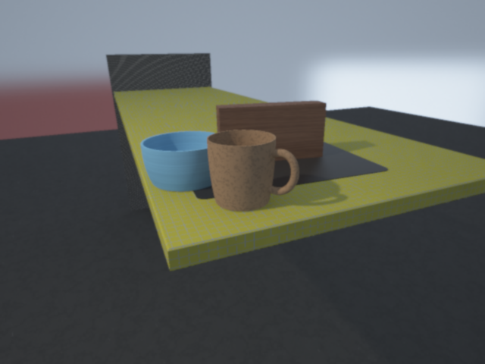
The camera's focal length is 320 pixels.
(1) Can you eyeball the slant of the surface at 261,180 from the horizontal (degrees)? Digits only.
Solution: 85
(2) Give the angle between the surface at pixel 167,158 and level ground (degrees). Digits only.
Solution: 89
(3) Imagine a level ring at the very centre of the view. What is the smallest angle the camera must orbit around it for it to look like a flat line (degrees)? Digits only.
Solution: 22
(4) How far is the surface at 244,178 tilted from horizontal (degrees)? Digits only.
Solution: 86
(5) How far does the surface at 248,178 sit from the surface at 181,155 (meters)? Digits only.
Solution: 0.11
